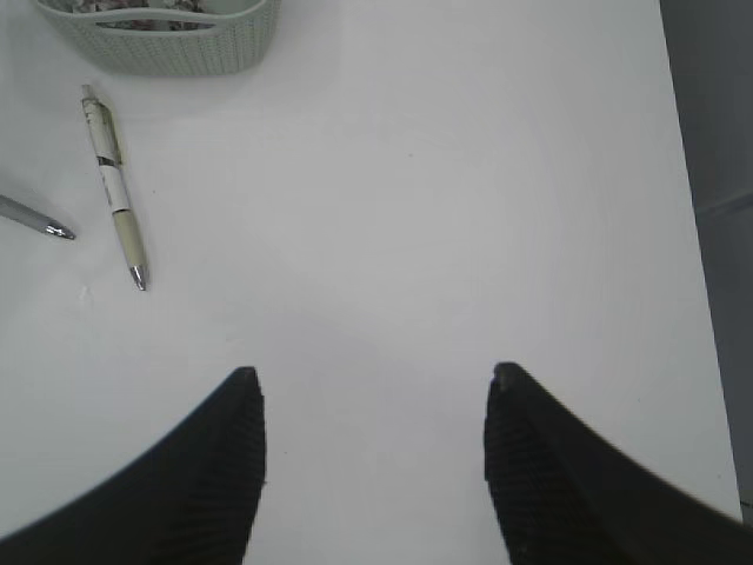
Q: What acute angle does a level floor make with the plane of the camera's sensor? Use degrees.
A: 11
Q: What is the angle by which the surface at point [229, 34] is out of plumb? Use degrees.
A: 9
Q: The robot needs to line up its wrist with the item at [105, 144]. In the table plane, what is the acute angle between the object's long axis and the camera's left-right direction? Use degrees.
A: 73
